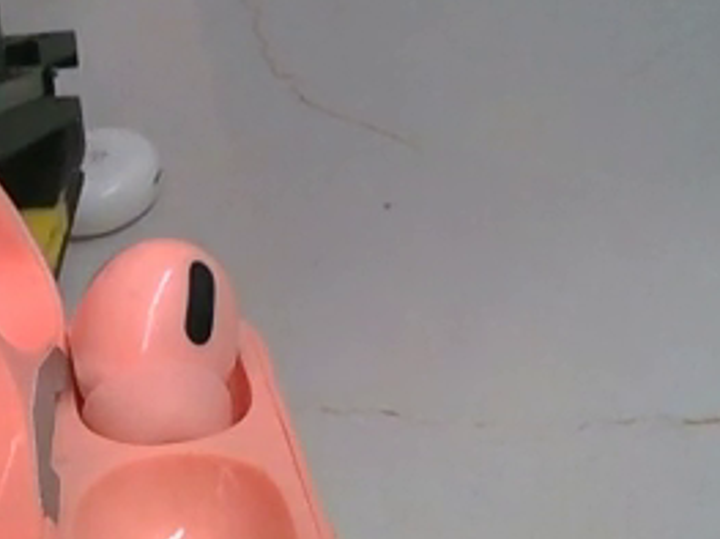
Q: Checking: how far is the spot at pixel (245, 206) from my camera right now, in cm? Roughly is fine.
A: 37 centimetres
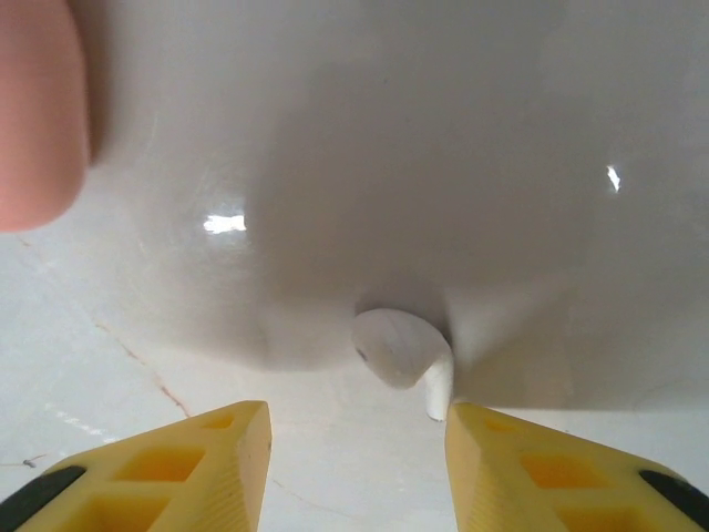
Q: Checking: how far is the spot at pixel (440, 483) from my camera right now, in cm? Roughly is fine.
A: 12 centimetres
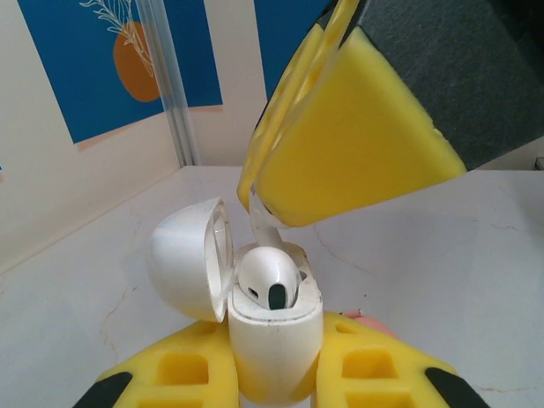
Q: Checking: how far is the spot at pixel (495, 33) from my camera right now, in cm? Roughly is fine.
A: 7 centimetres
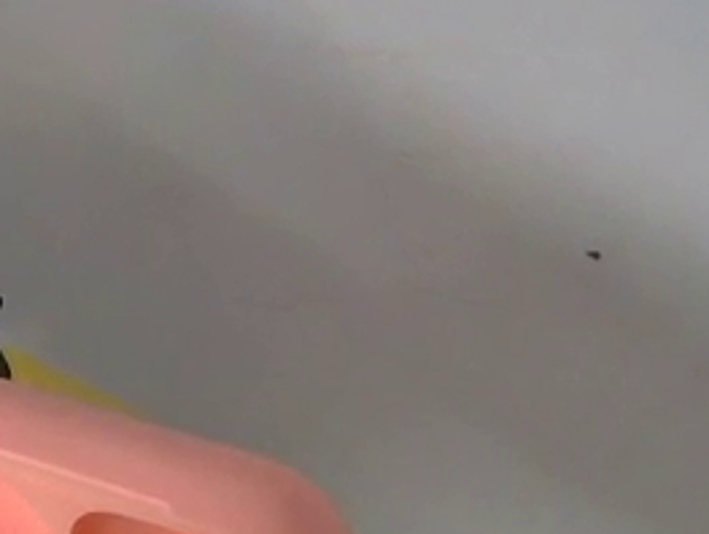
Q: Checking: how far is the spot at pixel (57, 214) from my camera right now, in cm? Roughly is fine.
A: 35 centimetres
